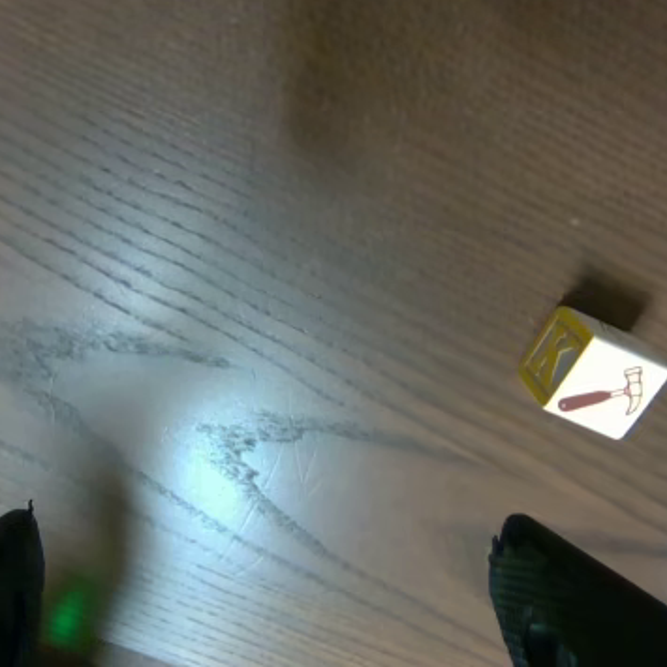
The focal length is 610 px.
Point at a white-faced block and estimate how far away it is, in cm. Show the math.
Location: (594, 374)
Edges: (564, 416), (619, 331)
Span in the image = √((619 − 564)² + (416 − 331)²) = 101 px
Physical span ≈ 3.3 cm
Depth = focal length × physical span ÷ span in the image = 610 × 3.3 ÷ 101 = 19.9 cm
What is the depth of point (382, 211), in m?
0.210
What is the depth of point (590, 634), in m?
0.068
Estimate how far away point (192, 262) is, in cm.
21.9
